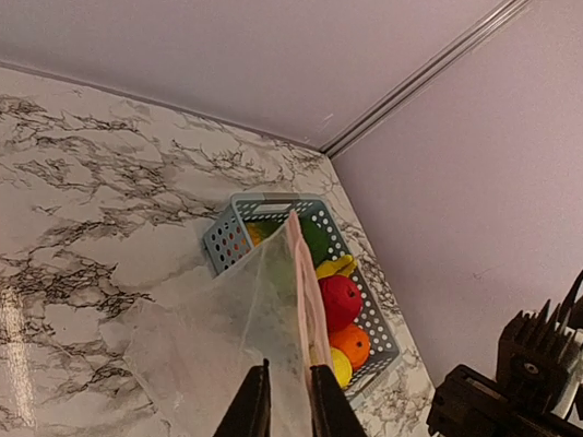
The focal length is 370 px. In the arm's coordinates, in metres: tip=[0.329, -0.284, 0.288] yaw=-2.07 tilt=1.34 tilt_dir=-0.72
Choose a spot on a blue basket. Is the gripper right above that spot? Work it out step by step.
Blue basket: at (228, 241)
Spot straight below the gripper: (68, 428)
Error right in the image ≈ 0.114 m
Error up in the image ≈ 0.252 m
Image right, in the arm's axes = (cos(yaw), sin(yaw)) = (cos(-2.07), sin(-2.07)) = (-0.479, -0.878)
Image up, in the arm's axes = (-sin(yaw), cos(yaw)) = (0.878, -0.479)
Move = error right × image right + error up × image up = 0.114 × (-0.479, -0.878) + 0.252 × (0.878, -0.479) = (0.167, -0.221) m
Target = tip + move = (0.329, -0.284) + (0.167, -0.221) = (0.496, -0.505) m
Distance to move = √(0.167² + (-0.221)²) = 0.277 m
Lined up (within 0.02 m)? 0.277 ≥ 0.02, so no
